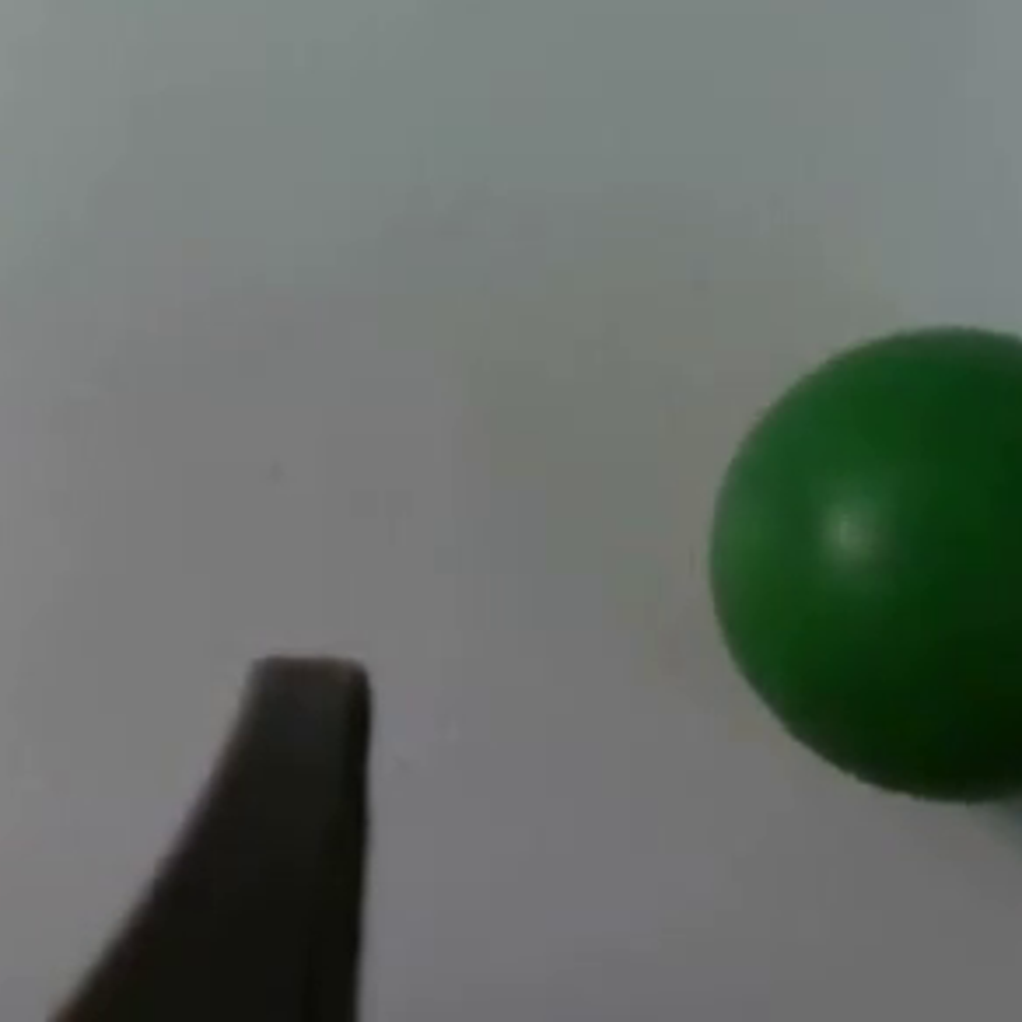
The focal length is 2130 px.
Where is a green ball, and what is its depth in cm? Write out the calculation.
Position in the image: (957, 540)
Edge pixels: (955, 330), (955, 799)
Apparent size = 799 - 330 = 469 px
Physical size ≈ 4.1 cm
Distance from the camera = focal length * physical size / apparent size = 2130 * 4.1 / 469 = 18.6 cm
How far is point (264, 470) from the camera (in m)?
0.231
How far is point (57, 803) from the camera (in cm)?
22.4
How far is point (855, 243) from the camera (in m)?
0.230
